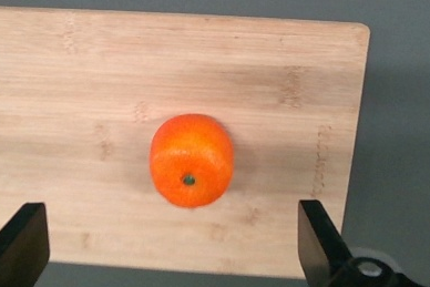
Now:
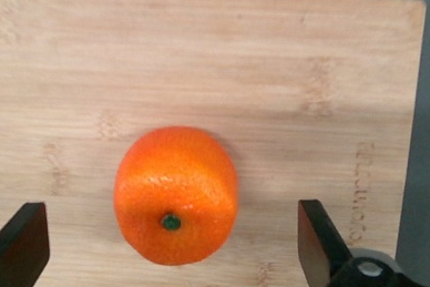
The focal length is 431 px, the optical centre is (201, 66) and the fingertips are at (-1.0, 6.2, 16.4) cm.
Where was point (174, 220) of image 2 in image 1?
[191, 179]
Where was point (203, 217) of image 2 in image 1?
[210, 177]
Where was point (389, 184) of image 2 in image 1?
[341, 154]
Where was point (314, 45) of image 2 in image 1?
[289, 58]
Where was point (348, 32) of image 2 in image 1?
[313, 49]
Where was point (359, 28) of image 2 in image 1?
[321, 46]
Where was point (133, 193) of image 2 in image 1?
[163, 161]
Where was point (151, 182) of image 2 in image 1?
[175, 154]
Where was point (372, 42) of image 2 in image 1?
[331, 56]
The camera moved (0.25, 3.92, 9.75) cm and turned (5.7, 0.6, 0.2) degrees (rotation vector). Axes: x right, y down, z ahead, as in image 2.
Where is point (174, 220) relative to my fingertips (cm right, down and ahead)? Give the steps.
Same point in image 1: (191, 179)
Lens distortion: small, but the shift is too small to rely on once the turn is undone
Depth by eye ~ 20.8 cm
Right of the camera = (x - centre x) * depth / focal length = (174 - 201) * 20.8 / 431 = -1.3 cm
Down from the camera = (y - centre y) * depth / focal length = (220 - 66) * 20.8 / 431 = 7.4 cm
From the fingertips = (right, down, depth) - fingertips = (-1.3, 7.4, 20.8) - (-1.0, 6.2, 16.4) = (-0.3, 1.2, 4.4) cm
Between the fingers? no
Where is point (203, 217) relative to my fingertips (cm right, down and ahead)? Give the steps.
Same point in image 1: (210, 177)
Lens distortion: small
Corrected for the turn = (210, 177) rotated by (-5.7, -0.6, -0.2) degrees = (206, 224)
Shift in y = 224 - 217 = 7 px, too small to triangulate
Depth by eye ~ 20.8 cm
Right of the camera = (x - centre x) * depth / focal length = (203 - 201) * 20.8 / 431 = 0.1 cm
Down from the camera = (y - centre y) * depth / focal length = (217 - 66) * 20.8 / 431 = 7.3 cm
From the fingertips = (right, down, depth) - fingertips = (0.1, 7.3, 20.8) - (-1.0, 6.2, 16.4) = (1.1, 1.1, 4.4) cm
Between the fingers? no
